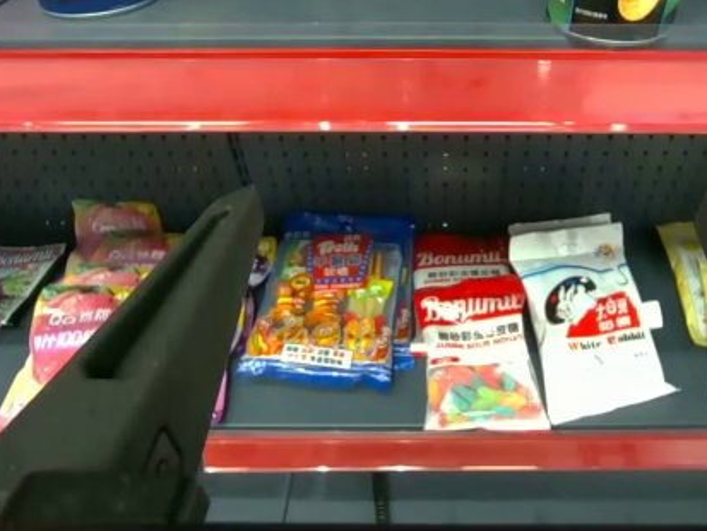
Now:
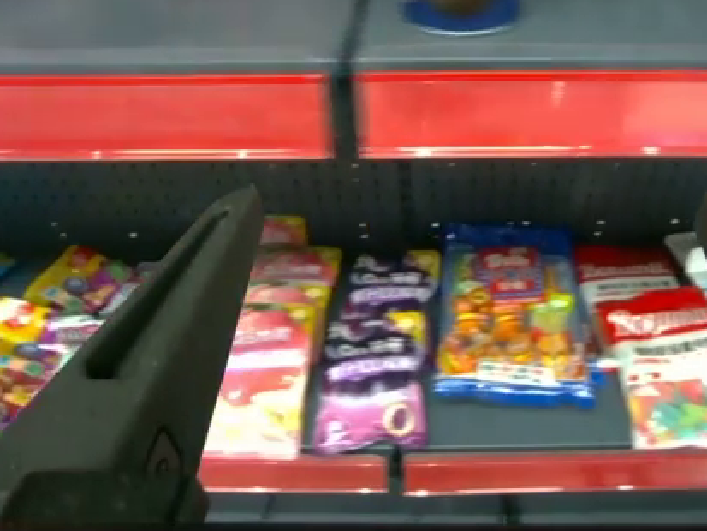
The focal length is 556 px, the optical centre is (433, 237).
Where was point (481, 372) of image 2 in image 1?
[285, 353]
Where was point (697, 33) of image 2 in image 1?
[294, 13]
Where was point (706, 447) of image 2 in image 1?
[494, 430]
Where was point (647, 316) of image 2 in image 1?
[457, 302]
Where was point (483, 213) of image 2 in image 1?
[326, 202]
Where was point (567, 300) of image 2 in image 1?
[387, 286]
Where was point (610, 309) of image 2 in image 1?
[423, 295]
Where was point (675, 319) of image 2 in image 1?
[483, 305]
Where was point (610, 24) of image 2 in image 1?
[224, 6]
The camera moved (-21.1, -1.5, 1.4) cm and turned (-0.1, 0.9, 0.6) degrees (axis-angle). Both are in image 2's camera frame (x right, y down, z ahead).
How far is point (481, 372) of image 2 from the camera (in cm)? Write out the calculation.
In image 1: (285, 353)
Lens distortion: small
Without the rotation = (285, 353) rotated by (0.1, -0.9, -0.6) degrees = (277, 354)
Disparity in x = 277 - 481 = -204 px
Pixels from centre = 277 - 433 = -156 px
Depth = (focal length · move right - pixels from centre · move ahead) / disparity = (556 · (-21.1) - (-156) · 1.4) / (-204) = (-11731.6 - (-218.4)) / (-204) = -11513.2 / (-204) = 56.4 cm
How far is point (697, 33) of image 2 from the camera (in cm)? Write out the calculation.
In image 1: (294, 13)
Lens distortion: small
Without the rotation = (294, 13) rotated by (0.1, -0.9, -0.6) degrees = (282, 12)
Disparity in x = 282 - 697 = -415 px
Pixels from centre = 282 - 433 = -151 px
Depth = (focal length · move right - pixels from centre · move ahead) / disparity = (556 · (-21.1) - (-151) · 1.4) / (-415) = (-11731.6 - (-211.4)) / (-415) = -11520.2 / (-415) = 27.8 cm
